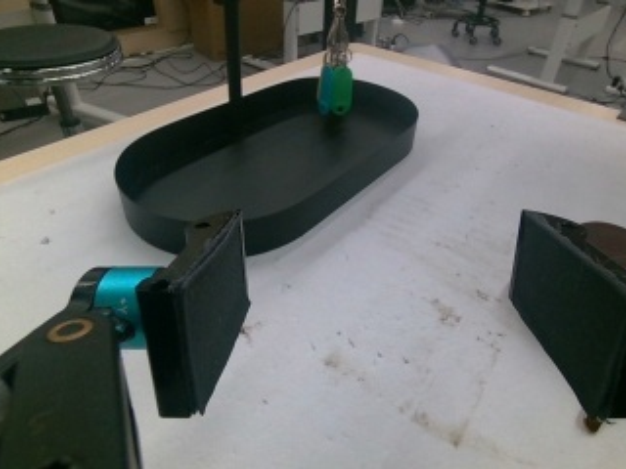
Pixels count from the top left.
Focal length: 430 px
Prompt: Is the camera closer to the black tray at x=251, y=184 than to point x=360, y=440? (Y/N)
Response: N

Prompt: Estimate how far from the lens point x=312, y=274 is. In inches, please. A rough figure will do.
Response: 11 in.

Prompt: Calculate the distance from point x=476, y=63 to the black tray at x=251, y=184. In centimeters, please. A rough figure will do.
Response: About 286 cm, straight-line.

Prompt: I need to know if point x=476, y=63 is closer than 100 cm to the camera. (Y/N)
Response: N

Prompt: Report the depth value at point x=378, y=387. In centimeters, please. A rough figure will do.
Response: 21 cm, roughly.

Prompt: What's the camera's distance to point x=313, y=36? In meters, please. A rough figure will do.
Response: Roughly 2.54 m.

